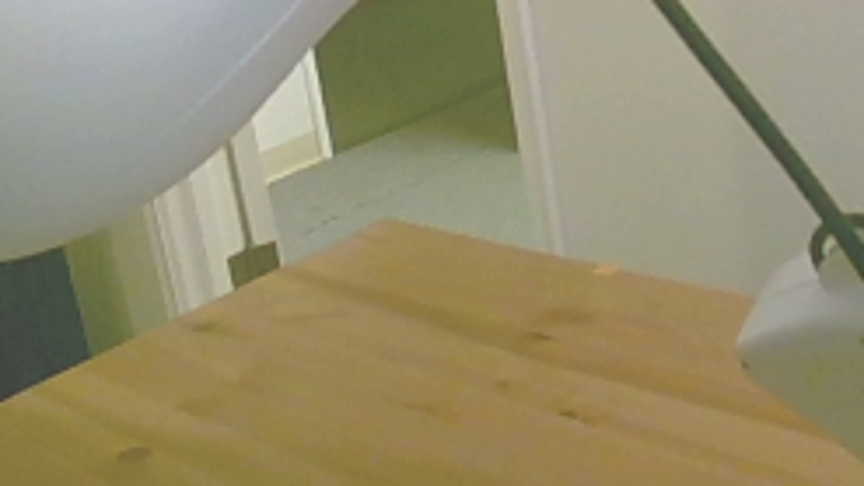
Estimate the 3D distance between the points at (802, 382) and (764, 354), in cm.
1.3
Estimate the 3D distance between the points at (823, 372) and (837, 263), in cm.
3.5
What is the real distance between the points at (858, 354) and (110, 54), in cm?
21.3
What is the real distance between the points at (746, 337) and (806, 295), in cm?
2.8
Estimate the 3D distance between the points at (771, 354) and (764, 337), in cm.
0.7
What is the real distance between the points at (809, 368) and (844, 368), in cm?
1.3
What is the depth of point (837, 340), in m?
0.356
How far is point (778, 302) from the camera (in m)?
0.382
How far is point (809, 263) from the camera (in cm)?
38.2
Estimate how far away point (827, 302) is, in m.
0.356
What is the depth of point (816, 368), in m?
0.374
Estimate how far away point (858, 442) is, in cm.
39.2
